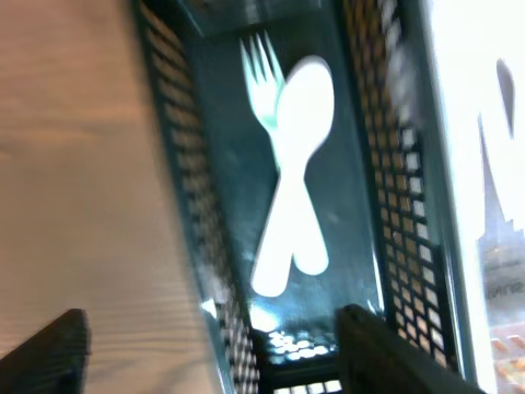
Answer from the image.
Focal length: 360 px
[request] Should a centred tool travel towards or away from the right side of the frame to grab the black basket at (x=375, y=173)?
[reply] towards
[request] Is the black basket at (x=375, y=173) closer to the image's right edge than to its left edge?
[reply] yes
